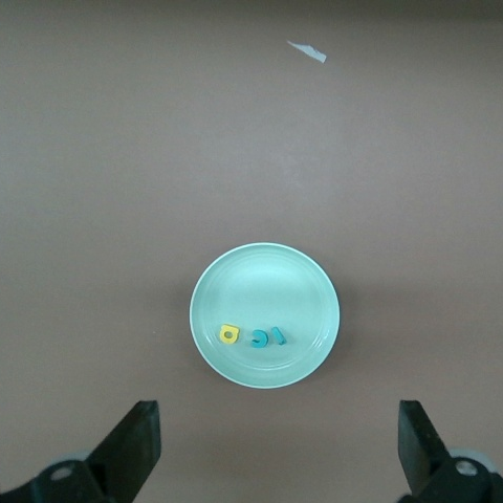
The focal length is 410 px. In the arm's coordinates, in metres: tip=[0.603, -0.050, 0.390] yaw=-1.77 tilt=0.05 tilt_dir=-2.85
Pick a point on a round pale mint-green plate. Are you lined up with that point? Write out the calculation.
Round pale mint-green plate: pixel (262, 285)
Where the gripper would land: (292, 265)
Gap right in the picture ≈ -0.042 m
Gap up in the picture ≈ -0.027 m
Picture right, in the arm's axes = (cos(yaw), sin(yaw)) = (cos(-1.77), sin(-1.77)) = (-0.198, -0.980)
Picture up, in the arm's axes = (-sin(yaw), cos(yaw)) = (0.980, -0.198)
Move = gap right × picture right + gap up × picture up = -0.042 × (-0.198, -0.980) + (-0.027) × (0.980, -0.198) = (-0.018, 0.047) m
Target = tip + move = (0.603, -0.050) + (-0.018, 0.047) = (0.585, -0.003) m
Distance to move = √((-0.018)² + 0.047²) = 0.050 m
Lined up (within 0.02 m)? 0.050 ≥ 0.02, so no
